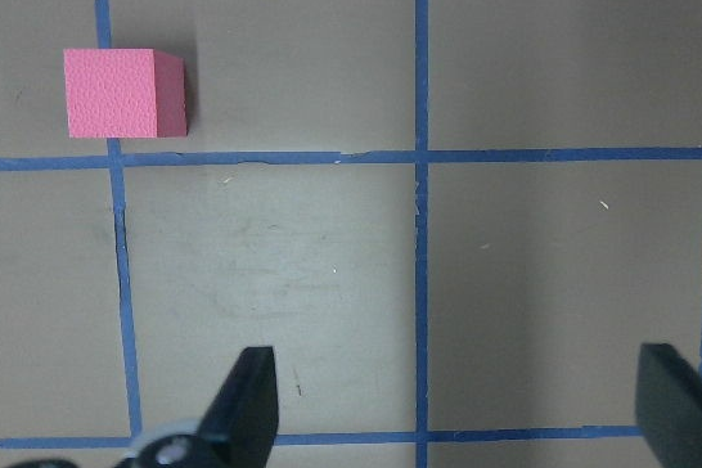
Question: What distance is the pinkish-red block from the robot's fingertips? Use cm. Digits only.
Answer: 34.1

